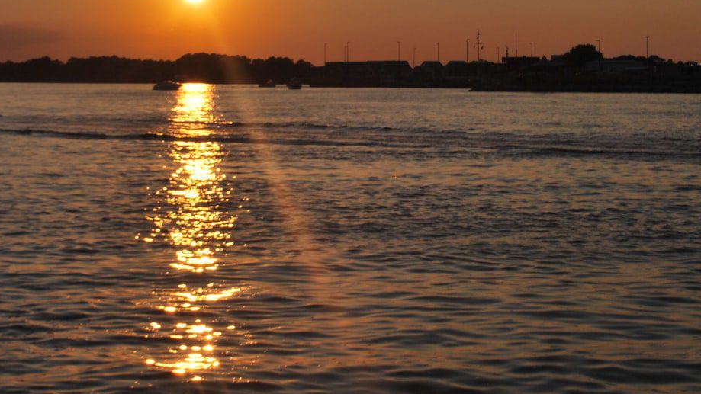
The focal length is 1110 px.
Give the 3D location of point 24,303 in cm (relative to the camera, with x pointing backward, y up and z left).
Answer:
(-1462, -144, 437)

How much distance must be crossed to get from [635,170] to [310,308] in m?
27.1

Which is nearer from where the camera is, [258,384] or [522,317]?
[258,384]

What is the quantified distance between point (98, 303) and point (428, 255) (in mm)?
6686

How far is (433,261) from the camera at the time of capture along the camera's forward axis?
18.9m

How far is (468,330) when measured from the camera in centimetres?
1343

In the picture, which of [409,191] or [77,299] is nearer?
[77,299]

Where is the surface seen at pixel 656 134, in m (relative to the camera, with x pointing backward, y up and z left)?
(-64.39, 3.57, -17.25)

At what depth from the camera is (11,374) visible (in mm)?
11142

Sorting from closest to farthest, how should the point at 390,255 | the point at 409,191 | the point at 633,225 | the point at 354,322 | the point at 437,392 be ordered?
the point at 437,392 < the point at 354,322 < the point at 390,255 < the point at 633,225 < the point at 409,191

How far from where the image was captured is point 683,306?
15233 mm

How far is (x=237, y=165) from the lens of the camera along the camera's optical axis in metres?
42.7

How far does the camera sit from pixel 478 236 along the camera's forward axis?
2221cm

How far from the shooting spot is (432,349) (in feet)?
40.8

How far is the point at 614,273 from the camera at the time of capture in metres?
17.8

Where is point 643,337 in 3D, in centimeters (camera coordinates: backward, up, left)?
(-1325, -163, -337)

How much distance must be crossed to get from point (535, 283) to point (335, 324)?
430 centimetres

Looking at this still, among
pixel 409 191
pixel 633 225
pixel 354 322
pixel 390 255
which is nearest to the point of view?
pixel 354 322

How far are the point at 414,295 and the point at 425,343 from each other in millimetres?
2943

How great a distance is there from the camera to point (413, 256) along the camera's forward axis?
1933 cm

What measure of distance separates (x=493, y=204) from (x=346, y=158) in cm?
1805

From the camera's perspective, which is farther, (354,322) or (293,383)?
(354,322)

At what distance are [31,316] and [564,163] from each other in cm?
3140
